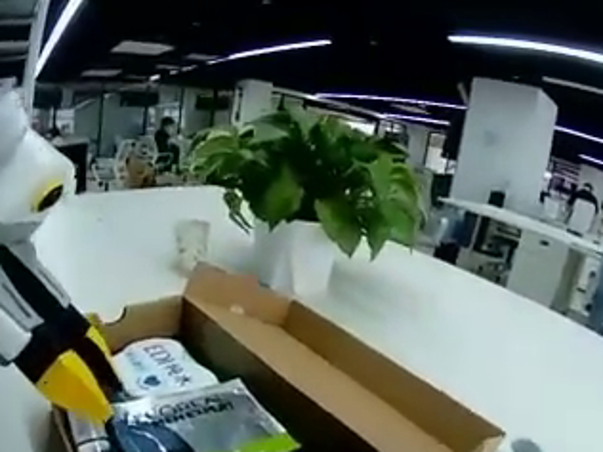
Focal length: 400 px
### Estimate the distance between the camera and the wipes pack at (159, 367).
Somewhere near 1.0 ft.

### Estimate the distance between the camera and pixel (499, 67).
Somewhere near 15.7 ft.

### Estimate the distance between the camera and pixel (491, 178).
Somewhere near 16.4 ft.

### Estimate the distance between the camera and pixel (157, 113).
Somewhere near 20.6 ft.

